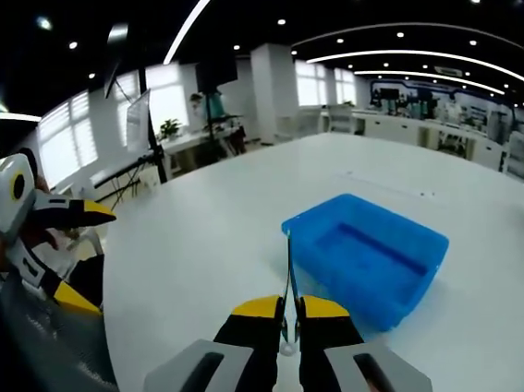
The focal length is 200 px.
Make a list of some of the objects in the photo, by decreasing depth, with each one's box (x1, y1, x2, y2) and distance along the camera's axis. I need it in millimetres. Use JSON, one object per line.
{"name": "computer monitor", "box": [380, 88, 399, 101], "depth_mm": 4043}
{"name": "computer monitor", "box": [417, 88, 433, 101], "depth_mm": 3586}
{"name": "office chair", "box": [328, 105, 353, 134], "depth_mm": 2662}
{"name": "green potted plant", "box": [159, 119, 179, 140], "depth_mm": 2439}
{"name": "white desk", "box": [161, 127, 238, 180], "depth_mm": 1780}
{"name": "computer monitor", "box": [196, 49, 238, 94], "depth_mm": 1398}
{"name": "computer monitor", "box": [127, 90, 150, 154], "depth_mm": 539}
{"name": "blue plastic tray", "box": [282, 194, 449, 330], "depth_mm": 217}

